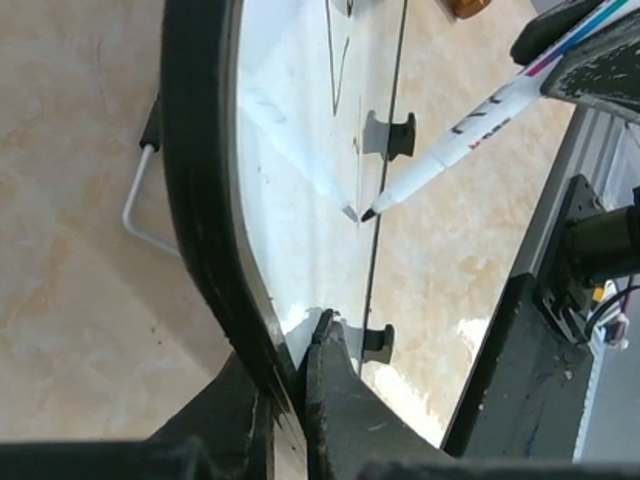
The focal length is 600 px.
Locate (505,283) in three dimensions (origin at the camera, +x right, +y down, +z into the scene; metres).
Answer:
(0.152, 0.036, 0.504)

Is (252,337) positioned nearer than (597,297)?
Yes

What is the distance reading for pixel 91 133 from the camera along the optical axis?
0.276m

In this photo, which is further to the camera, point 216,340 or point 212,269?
point 216,340

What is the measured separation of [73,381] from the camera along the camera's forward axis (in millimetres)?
241

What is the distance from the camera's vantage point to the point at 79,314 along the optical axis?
0.821ft

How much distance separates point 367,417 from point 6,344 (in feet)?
0.627

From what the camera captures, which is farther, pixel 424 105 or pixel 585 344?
pixel 585 344

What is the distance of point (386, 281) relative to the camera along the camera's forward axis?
1.302ft

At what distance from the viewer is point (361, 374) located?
354 millimetres

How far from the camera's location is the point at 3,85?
0.830ft

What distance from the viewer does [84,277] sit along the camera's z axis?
0.838 feet

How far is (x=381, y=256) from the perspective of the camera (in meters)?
0.400

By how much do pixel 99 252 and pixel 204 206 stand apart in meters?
0.206

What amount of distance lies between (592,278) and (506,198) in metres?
0.117

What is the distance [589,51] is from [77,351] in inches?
8.50

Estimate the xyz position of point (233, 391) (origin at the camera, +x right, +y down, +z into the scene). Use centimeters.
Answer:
(-1.4, 2.5, 9.7)

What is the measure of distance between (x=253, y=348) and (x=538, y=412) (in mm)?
442

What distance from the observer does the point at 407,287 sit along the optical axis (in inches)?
16.17

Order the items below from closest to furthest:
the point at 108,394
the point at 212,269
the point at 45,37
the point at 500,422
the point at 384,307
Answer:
the point at 212,269 < the point at 108,394 < the point at 45,37 < the point at 384,307 < the point at 500,422

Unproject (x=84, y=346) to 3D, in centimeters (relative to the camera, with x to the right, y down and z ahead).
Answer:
(-10.0, 4.5, 24.8)

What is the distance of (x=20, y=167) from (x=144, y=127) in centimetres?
6.7

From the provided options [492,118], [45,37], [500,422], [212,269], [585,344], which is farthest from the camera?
[585,344]
